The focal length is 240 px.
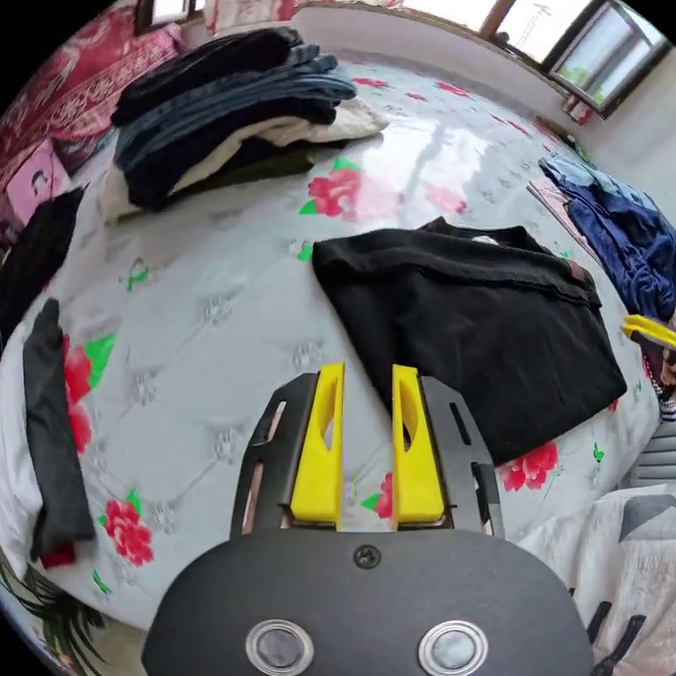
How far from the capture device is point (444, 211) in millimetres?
407

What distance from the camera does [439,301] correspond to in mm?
318

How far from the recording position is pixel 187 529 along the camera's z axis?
20.4 cm

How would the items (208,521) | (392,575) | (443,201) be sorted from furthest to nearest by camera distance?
(443,201), (208,521), (392,575)

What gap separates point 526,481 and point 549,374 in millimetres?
175

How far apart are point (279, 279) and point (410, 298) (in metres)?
0.17

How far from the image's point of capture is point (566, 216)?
19.85 inches

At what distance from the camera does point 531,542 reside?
196 millimetres

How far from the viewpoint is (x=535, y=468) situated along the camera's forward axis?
9.65 inches

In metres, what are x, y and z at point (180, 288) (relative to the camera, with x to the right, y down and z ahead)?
(-0.223, -0.074, 0.311)

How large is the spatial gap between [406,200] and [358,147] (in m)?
0.20

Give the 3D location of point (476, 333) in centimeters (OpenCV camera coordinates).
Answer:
(19.2, -1.0, 30.7)

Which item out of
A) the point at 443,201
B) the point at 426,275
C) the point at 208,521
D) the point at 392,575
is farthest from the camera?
the point at 443,201

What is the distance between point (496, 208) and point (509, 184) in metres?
0.19

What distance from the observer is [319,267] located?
1.079 feet

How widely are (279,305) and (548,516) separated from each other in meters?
0.50

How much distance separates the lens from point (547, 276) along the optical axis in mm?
364

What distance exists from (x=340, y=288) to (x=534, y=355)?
314 mm

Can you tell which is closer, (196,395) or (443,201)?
(196,395)

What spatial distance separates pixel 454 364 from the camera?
0.29 meters

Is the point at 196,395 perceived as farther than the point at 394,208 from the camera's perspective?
No

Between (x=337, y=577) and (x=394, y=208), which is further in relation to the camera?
(x=394, y=208)

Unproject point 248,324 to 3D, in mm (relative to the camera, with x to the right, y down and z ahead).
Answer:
(-112, -18, 298)
